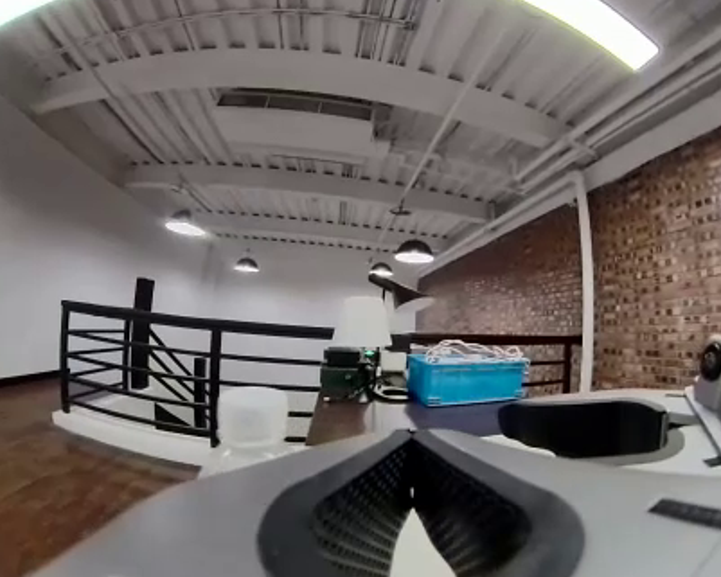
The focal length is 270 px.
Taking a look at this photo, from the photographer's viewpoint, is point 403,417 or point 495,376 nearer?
point 403,417

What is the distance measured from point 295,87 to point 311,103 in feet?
1.06

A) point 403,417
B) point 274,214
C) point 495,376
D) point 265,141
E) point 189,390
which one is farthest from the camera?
point 274,214

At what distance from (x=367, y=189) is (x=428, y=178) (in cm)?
79.6

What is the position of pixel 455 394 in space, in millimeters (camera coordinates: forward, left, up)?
(837, -317, -360)

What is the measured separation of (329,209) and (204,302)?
2941 mm

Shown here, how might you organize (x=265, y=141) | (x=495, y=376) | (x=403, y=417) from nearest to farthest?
(x=403, y=417) < (x=495, y=376) < (x=265, y=141)

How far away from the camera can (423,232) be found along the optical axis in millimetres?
4974

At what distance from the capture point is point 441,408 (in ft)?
2.62

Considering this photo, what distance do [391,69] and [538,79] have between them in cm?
112.7

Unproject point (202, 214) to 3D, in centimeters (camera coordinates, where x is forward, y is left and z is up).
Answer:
(458.4, 287.9, 133.7)

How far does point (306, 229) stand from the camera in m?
4.77

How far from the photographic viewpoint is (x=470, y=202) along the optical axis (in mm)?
3568

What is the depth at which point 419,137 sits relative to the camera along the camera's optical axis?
99.13 inches

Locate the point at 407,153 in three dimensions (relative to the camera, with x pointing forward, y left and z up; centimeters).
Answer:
(249.1, -43.6, 133.2)

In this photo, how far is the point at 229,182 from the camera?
3245 mm

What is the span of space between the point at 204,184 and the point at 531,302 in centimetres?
421.9

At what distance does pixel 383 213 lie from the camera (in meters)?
4.34

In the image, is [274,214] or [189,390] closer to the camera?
[189,390]

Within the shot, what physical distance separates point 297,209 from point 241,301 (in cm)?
199.3

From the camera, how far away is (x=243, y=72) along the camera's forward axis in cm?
162.2

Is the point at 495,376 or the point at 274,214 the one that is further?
the point at 274,214

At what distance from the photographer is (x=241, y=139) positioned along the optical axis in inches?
89.59
